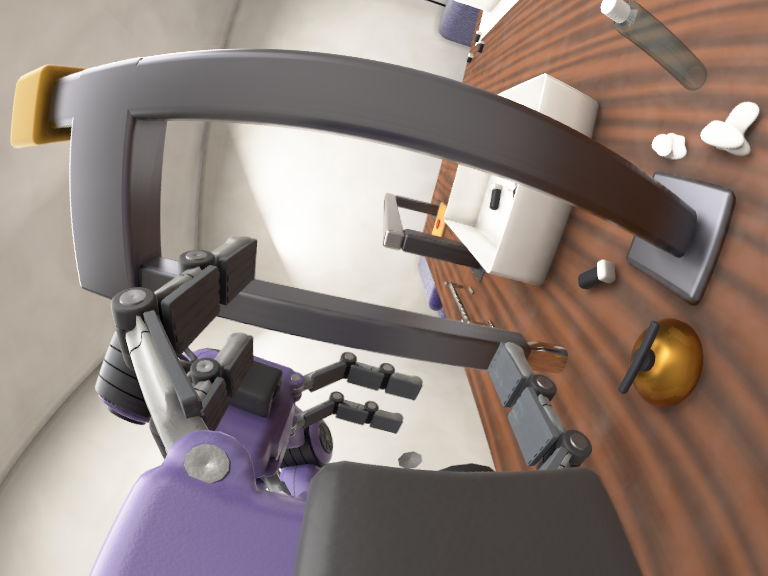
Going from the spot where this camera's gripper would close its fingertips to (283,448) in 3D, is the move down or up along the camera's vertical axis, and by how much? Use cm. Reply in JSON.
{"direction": "down", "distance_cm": 10.3}

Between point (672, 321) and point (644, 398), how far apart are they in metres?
0.065

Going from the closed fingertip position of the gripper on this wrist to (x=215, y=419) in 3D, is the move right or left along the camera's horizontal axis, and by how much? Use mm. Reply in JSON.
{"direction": "left", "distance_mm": 70}

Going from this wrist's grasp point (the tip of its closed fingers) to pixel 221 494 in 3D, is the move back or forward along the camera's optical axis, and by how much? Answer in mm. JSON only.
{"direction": "back", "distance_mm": 120}

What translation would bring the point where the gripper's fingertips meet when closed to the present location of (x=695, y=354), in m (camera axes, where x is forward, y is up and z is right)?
(-0.015, -0.025, 0.229)

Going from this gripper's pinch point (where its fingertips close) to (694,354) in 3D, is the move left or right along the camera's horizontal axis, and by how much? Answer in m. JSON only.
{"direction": "right", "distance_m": 0.228}

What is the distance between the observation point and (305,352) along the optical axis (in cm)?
196.4

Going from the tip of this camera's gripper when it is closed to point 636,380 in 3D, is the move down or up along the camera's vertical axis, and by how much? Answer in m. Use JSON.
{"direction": "down", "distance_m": 0.048}

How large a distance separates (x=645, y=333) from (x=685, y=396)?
0.207 feet

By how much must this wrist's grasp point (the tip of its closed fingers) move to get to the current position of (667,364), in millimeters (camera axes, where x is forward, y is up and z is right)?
(-4, -31, 205)

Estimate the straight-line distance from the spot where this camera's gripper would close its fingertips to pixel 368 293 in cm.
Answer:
237.9

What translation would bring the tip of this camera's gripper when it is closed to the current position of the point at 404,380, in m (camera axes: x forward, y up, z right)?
(0.111, -0.058, 0.021)

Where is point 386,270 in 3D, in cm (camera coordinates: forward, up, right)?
(244.3, 13.9, 2.0)

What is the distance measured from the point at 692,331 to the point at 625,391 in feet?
0.241

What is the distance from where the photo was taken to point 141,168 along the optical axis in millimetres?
153

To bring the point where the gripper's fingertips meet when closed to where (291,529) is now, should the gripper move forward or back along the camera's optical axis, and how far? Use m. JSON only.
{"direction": "back", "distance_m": 0.122}

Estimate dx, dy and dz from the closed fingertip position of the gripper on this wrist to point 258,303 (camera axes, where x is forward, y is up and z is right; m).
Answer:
(0.036, 0.014, -0.078)

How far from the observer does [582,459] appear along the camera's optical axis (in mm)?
85

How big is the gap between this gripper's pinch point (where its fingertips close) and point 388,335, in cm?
4.6

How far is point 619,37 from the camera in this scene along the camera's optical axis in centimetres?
22.2
